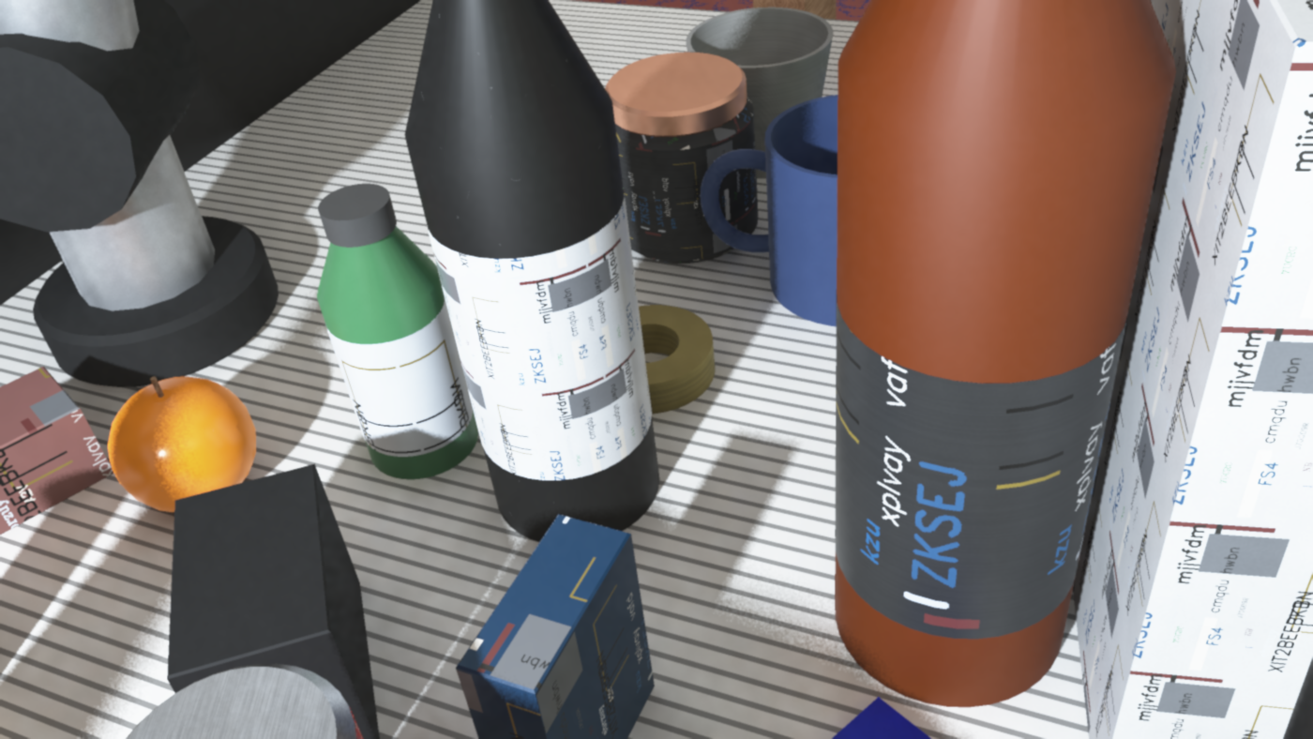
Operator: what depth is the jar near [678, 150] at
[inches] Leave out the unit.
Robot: 24
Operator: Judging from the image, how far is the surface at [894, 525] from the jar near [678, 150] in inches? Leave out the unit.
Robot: 12
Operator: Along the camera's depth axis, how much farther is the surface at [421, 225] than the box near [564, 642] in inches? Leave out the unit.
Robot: 15
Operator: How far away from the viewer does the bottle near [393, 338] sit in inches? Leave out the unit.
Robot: 20
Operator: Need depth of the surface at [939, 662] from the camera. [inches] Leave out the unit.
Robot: 16
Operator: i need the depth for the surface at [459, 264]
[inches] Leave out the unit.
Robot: 17
